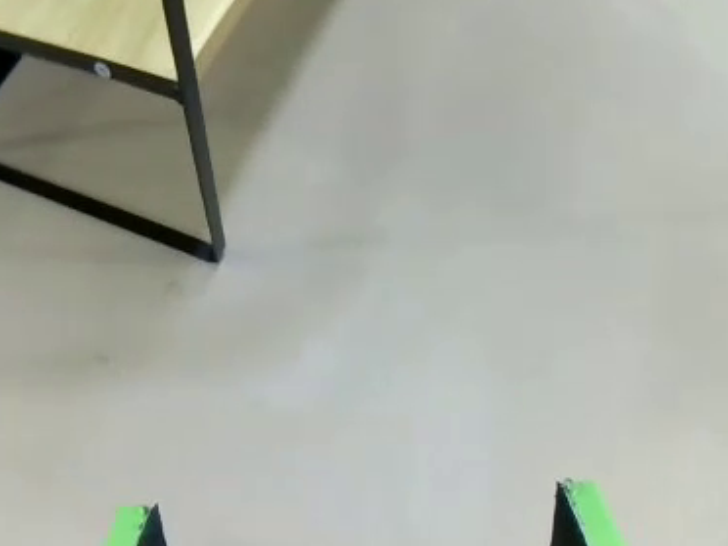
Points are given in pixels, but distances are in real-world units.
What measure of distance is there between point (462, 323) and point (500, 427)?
2.47 inches

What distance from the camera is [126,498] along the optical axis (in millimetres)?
343

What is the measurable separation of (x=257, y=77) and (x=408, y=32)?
11.4cm

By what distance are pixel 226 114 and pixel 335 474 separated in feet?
0.776

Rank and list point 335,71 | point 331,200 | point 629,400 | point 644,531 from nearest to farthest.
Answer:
point 644,531, point 629,400, point 331,200, point 335,71

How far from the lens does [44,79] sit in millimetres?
448

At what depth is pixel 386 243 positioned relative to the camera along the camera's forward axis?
0.417m

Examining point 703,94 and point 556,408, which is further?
point 703,94

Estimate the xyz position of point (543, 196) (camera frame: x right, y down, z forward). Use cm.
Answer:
(11.4, -4.9, 44.2)

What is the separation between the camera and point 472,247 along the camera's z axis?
42.2 cm

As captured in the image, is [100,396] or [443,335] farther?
[443,335]

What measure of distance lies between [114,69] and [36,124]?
0.682 feet

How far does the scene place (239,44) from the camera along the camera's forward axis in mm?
472

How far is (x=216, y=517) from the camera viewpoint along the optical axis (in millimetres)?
344

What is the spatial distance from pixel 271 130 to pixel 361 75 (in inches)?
2.96

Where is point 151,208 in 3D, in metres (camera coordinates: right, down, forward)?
(-0.127, -0.039, 0.414)

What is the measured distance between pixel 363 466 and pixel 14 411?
194 millimetres

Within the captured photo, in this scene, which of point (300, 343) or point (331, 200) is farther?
point (331, 200)

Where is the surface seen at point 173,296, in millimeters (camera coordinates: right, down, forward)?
(-107, 13, 392)

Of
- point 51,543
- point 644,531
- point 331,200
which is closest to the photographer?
point 51,543

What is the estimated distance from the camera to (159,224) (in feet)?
1.329

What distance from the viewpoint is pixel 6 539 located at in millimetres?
326

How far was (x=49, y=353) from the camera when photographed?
0.370 meters
